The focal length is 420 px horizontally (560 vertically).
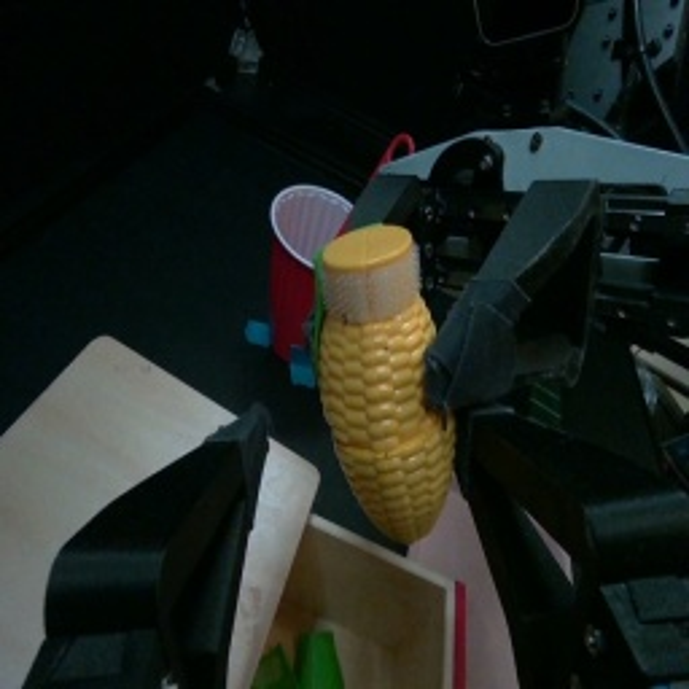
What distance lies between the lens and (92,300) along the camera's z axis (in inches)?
15.48

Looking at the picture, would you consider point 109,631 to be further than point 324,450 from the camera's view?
No

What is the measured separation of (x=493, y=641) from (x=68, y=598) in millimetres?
330

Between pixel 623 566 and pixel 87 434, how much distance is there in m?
0.23

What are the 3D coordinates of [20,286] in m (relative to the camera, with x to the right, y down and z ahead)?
(-0.297, -0.042, 0.381)

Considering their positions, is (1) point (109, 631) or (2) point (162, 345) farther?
(2) point (162, 345)

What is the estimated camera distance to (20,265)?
1.290ft

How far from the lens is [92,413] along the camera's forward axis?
218 millimetres

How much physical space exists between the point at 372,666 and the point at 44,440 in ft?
0.72

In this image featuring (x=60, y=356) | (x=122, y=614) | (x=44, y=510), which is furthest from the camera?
(x=60, y=356)

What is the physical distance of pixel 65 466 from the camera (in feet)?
0.66

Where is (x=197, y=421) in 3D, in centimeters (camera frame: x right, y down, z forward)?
(-8.2, 3.1, 23.3)

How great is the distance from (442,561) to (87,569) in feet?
1.05

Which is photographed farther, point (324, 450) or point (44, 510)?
point (324, 450)

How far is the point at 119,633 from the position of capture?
0.226 feet

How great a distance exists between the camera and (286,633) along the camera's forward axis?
278 millimetres

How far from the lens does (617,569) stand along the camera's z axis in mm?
72

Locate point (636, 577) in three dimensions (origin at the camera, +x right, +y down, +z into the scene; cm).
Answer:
(5.0, 3.0, 7.2)

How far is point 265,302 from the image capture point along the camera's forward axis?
45.2cm

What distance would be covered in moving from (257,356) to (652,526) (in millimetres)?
367

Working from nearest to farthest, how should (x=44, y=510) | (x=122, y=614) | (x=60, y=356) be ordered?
(x=122, y=614), (x=44, y=510), (x=60, y=356)

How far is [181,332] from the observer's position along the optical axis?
0.40m

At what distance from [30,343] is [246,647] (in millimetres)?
299
